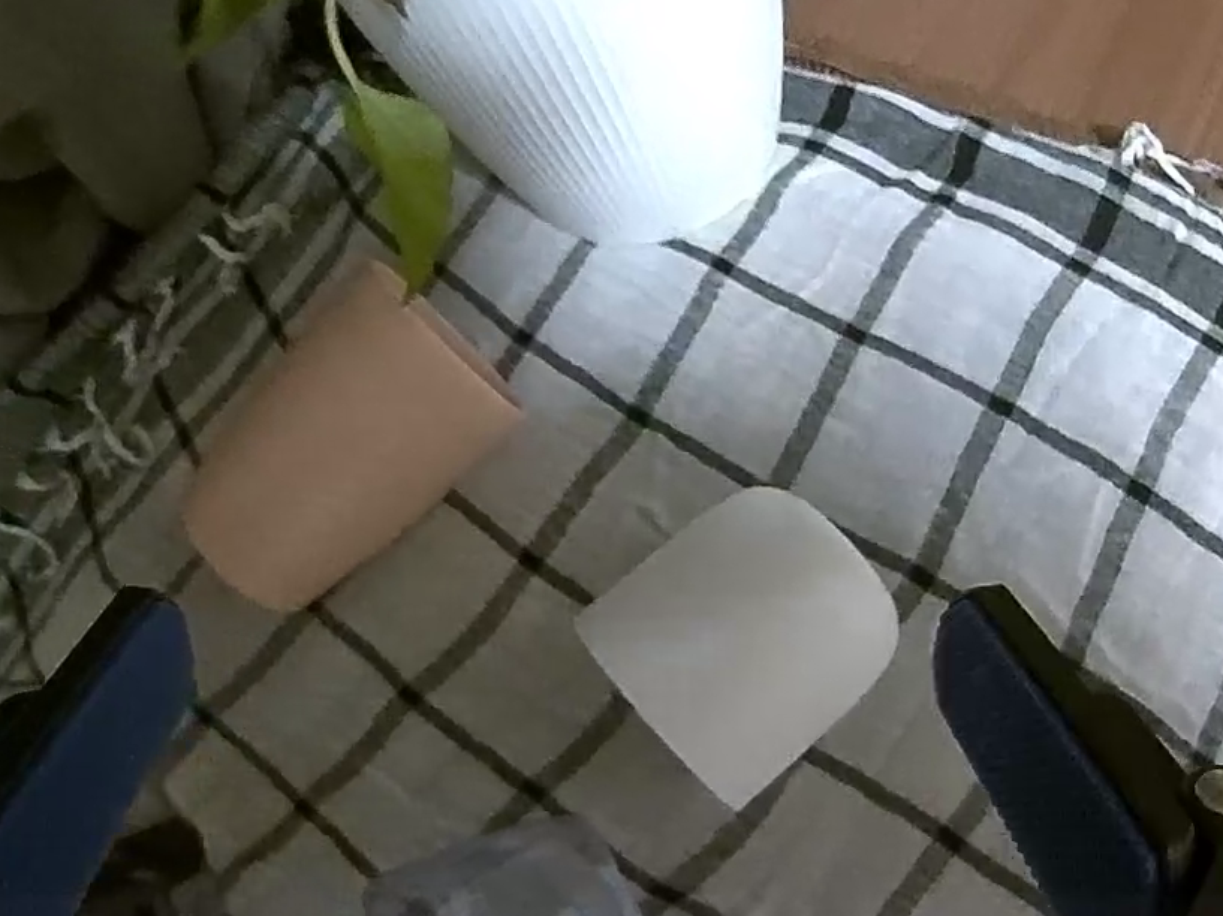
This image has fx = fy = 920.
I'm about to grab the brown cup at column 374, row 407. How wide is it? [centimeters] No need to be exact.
Maybe 7 centimeters.
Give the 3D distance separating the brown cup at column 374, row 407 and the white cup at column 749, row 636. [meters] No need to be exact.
Somewhere around 0.13 meters.
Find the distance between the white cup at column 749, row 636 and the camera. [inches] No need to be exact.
The depth is 8 inches.
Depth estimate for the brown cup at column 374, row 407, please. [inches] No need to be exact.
Looks like 11 inches.
